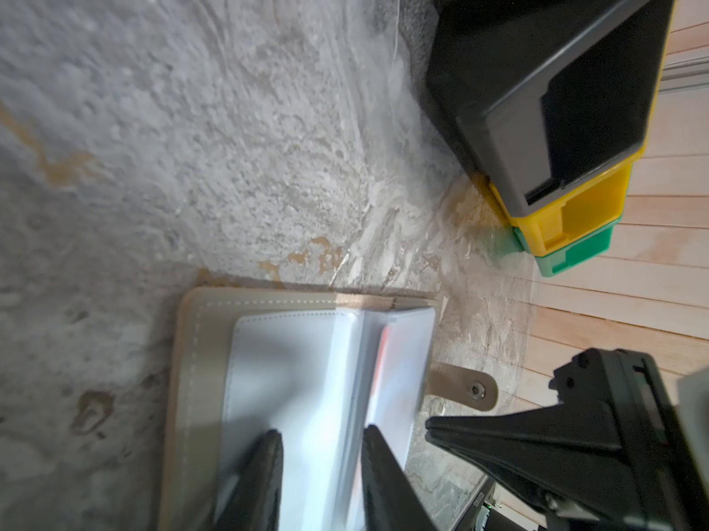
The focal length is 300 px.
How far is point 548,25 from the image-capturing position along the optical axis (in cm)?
11.4

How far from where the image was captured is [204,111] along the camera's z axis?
6.6 centimetres

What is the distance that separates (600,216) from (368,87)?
27.1 cm

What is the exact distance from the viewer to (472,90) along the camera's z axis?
12.8 centimetres

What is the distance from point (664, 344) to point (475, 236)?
625 millimetres

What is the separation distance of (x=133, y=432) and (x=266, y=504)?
35mm

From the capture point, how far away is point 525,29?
12.0 centimetres

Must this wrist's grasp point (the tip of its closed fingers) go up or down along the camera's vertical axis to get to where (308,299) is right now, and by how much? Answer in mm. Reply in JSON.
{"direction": "up", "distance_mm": 42}

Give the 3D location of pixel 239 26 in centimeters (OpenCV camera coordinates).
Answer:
(-2.8, -5.4, 7.1)

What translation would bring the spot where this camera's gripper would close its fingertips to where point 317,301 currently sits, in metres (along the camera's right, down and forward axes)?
(-0.002, -0.042, 0.011)

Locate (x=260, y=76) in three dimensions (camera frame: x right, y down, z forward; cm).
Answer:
(-2.5, -4.6, 7.7)

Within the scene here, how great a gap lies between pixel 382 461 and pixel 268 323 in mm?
46

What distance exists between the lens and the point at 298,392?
0.326 ft

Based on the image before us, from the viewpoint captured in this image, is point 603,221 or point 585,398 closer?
point 585,398

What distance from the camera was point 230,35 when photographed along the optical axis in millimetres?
69

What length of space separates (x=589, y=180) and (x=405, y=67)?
14.0 cm

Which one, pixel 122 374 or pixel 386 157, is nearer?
pixel 122 374

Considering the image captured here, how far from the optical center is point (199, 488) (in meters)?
0.073

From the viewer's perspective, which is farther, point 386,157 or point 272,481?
point 386,157

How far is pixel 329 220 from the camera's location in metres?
0.107

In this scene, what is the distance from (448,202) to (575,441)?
126mm

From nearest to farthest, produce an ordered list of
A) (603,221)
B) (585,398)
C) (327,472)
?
1. (327,472)
2. (585,398)
3. (603,221)

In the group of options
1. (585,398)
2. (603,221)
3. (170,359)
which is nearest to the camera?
(170,359)

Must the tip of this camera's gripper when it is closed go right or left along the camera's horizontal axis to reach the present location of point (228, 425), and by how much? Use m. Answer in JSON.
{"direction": "left", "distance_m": 0.023}

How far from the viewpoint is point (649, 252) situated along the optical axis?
2.138 ft

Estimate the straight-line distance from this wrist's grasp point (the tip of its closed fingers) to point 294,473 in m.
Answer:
0.022

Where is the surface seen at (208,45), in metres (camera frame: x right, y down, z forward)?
(-0.033, -0.047, 0.065)
